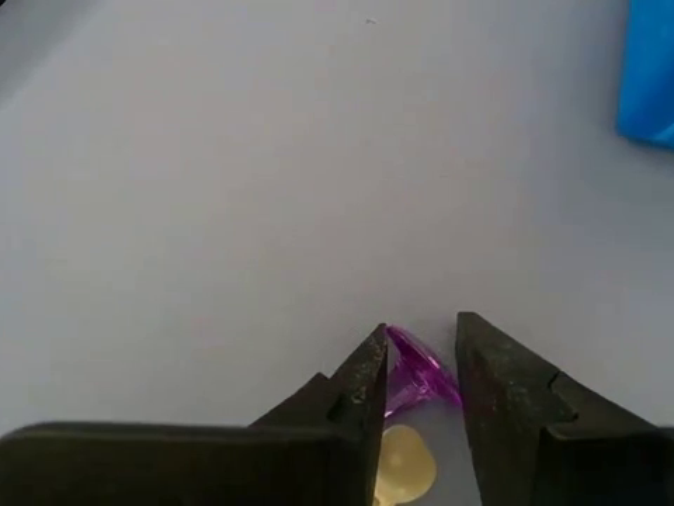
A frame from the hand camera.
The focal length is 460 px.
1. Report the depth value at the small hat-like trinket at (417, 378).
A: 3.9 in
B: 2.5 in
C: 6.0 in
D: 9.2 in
A: 3.9 in
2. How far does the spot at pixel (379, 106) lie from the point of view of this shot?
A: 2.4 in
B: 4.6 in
B: 4.6 in
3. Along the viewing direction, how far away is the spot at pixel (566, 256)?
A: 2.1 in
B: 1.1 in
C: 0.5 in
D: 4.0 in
D: 4.0 in
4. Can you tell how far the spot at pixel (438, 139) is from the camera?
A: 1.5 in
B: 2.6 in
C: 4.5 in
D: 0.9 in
C: 4.5 in
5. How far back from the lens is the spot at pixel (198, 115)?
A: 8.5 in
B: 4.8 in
B: 4.8 in
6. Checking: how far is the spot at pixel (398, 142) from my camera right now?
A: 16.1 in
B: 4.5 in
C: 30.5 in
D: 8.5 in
B: 4.5 in
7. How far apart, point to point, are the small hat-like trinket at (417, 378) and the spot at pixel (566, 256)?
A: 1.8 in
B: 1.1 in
A: 1.8 in
